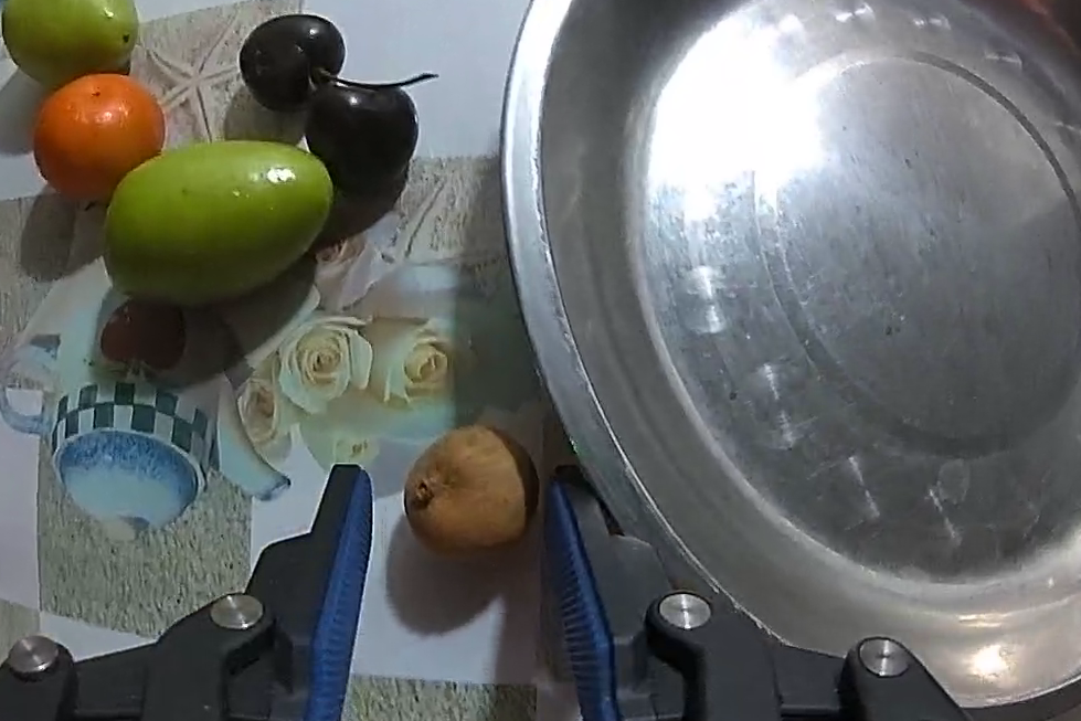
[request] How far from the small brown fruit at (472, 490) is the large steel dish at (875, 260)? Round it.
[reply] 11cm
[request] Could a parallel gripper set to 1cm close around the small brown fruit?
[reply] no
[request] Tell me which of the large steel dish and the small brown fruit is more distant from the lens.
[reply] the large steel dish
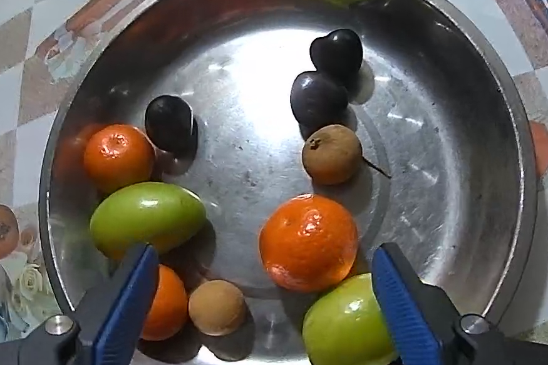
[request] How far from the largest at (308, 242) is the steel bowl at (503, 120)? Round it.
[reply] 10cm
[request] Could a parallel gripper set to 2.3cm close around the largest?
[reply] no
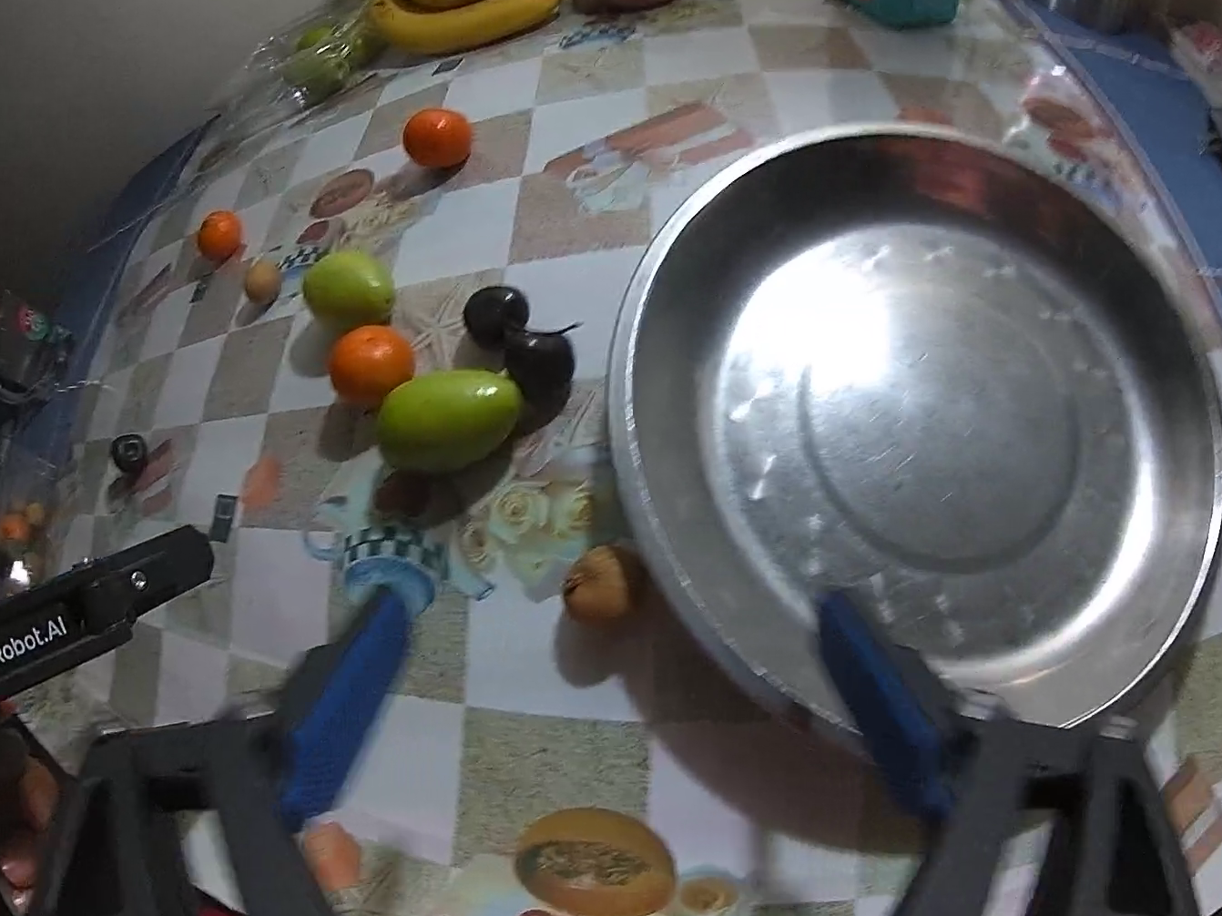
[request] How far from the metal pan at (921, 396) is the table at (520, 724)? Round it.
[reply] 18cm
